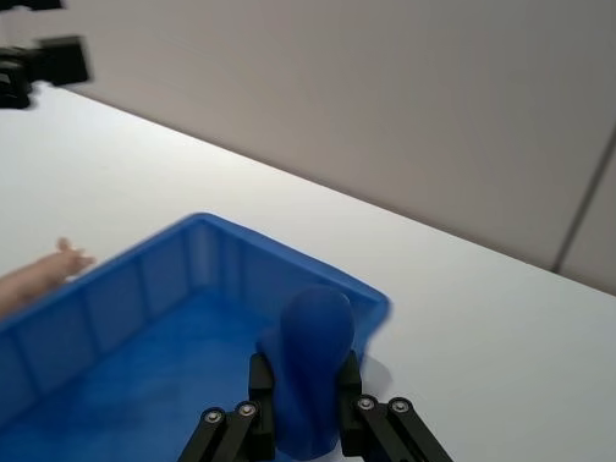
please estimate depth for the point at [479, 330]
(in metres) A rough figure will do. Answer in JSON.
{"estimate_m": 0.40}
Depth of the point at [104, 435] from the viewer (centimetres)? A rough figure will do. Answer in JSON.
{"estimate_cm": 29}
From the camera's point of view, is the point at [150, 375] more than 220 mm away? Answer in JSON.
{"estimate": true}
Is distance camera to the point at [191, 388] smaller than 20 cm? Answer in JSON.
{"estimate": false}
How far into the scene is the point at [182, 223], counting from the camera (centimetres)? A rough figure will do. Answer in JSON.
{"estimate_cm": 37}
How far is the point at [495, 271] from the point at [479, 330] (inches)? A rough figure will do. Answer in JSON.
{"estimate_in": 3}
